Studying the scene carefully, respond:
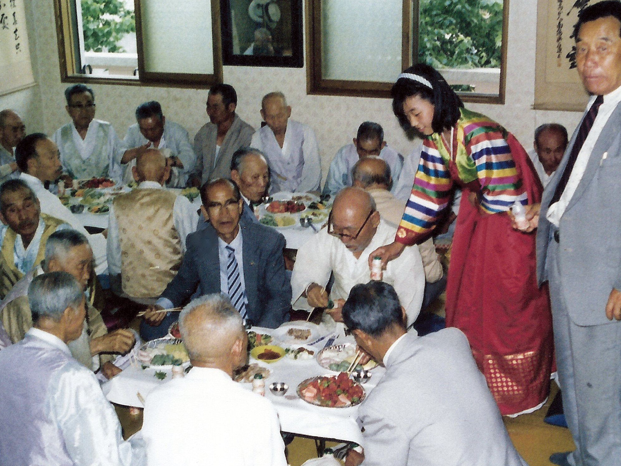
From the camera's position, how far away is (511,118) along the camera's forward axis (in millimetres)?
7069

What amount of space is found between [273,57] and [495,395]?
4744mm

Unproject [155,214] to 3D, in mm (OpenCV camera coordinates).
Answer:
(-962, -117, 4768)

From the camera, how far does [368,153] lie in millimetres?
6349

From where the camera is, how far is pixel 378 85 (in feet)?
24.7

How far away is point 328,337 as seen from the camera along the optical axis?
11.8ft

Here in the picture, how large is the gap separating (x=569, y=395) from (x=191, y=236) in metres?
2.14

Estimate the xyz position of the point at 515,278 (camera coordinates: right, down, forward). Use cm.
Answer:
(109, 24, 407)

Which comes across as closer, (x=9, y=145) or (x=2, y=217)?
(x=2, y=217)

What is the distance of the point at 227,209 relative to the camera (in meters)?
4.14

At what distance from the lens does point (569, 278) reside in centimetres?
323

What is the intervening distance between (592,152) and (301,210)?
2812mm

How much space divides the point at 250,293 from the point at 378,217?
84 centimetres

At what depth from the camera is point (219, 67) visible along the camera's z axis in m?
8.15

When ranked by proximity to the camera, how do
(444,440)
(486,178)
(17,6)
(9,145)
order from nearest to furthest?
(444,440) → (486,178) → (9,145) → (17,6)

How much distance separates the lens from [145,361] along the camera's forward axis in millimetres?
3341

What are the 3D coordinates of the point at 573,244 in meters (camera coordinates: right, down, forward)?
(1.10, 0.05, 3.20)

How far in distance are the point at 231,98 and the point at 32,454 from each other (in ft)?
15.8

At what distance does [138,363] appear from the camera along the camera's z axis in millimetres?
3365

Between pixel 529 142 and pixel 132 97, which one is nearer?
pixel 529 142

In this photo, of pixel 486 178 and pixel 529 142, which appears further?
pixel 529 142

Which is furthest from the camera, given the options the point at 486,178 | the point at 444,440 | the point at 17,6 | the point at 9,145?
the point at 17,6

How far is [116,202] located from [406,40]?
143 inches
